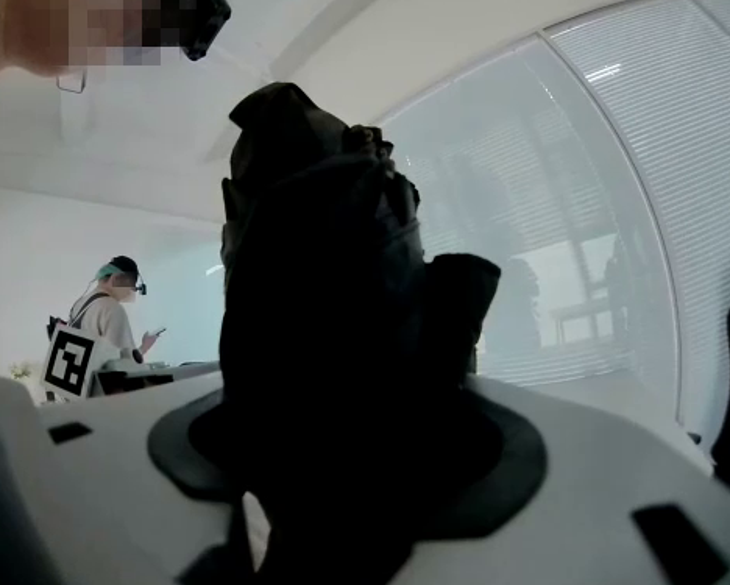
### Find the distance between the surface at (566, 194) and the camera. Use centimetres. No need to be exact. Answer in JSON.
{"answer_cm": 72}

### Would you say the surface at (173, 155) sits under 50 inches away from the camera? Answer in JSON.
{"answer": false}

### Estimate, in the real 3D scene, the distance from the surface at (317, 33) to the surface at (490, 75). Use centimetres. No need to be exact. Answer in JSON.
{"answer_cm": 155}

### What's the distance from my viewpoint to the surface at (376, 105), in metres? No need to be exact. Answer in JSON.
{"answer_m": 1.20}

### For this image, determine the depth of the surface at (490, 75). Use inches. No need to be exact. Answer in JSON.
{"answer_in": 31}

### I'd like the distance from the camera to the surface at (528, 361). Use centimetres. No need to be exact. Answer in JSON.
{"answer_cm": 89}

